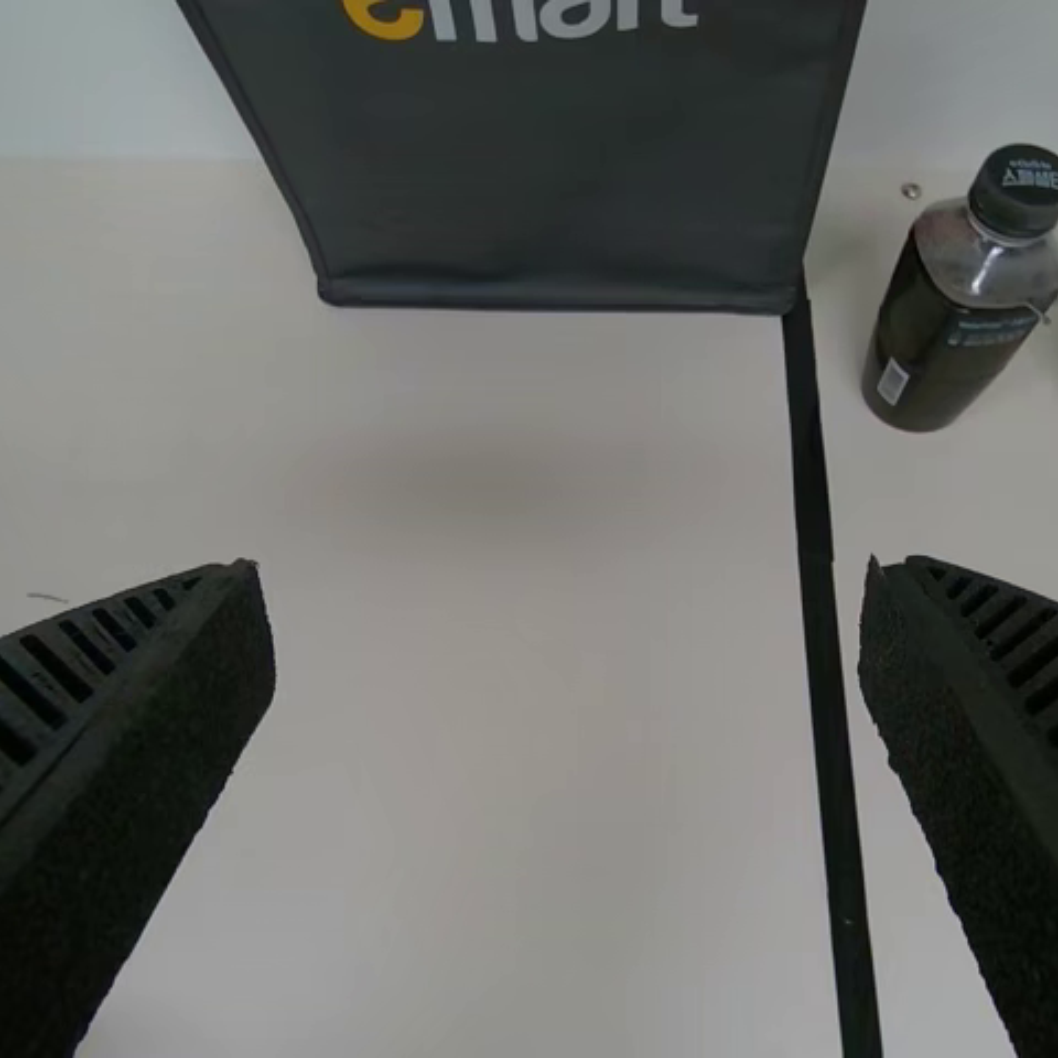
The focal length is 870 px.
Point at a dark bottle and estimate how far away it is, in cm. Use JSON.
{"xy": [975, 281], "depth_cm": 39.6}
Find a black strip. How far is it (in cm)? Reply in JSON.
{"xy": [858, 1008], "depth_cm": 38.2}
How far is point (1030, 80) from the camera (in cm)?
54.0
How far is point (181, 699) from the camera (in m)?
0.089
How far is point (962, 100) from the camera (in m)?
0.553
